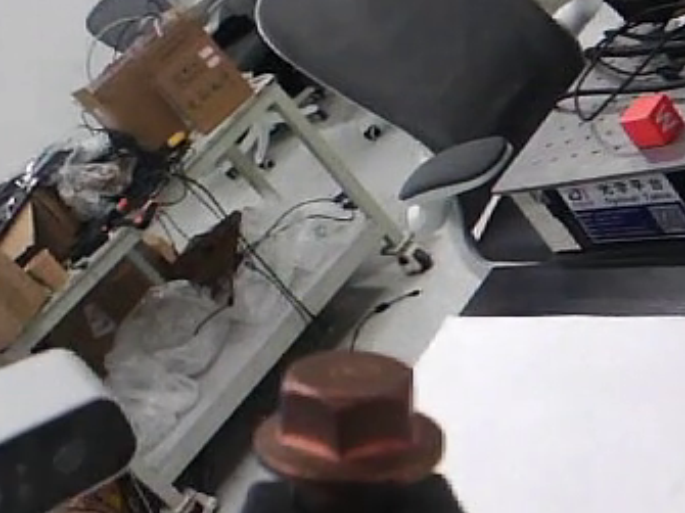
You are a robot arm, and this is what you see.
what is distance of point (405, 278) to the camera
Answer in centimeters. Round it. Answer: Around 276 cm.
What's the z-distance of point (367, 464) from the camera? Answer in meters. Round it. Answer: 0.10 m from the camera.
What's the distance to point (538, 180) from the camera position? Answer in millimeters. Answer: Looks like 924 mm.
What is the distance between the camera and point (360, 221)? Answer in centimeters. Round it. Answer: I'd estimate 281 cm.
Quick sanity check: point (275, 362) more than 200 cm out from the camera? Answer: yes
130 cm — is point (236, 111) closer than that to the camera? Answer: no
